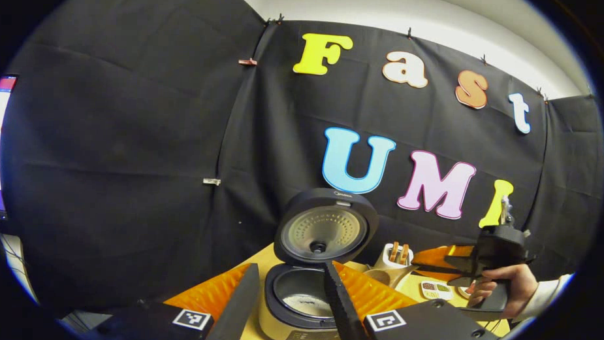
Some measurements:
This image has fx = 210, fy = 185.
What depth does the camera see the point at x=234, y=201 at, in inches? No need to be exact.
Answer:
I'd say 40 in.
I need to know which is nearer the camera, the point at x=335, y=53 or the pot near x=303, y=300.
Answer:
That would be the pot near x=303, y=300.
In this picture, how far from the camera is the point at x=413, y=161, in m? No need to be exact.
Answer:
It's 0.86 m away.
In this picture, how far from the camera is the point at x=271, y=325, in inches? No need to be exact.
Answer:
The depth is 12 in.
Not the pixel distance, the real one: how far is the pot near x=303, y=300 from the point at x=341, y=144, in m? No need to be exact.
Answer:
It's about 0.74 m.
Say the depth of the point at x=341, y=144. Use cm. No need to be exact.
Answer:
Its depth is about 95 cm.
